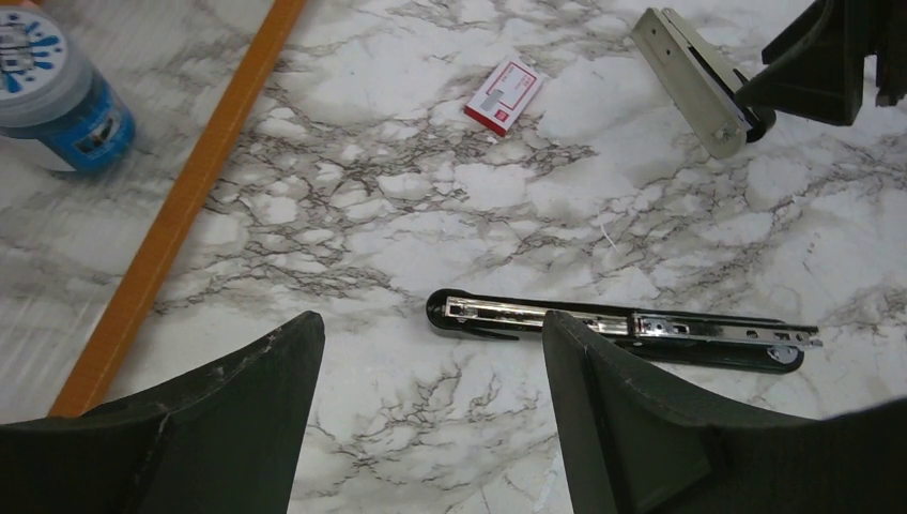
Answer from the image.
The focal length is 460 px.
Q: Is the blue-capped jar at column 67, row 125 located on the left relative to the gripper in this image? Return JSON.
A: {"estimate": true}
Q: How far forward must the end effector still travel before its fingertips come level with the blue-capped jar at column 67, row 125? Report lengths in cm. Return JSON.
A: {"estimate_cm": 14.7}
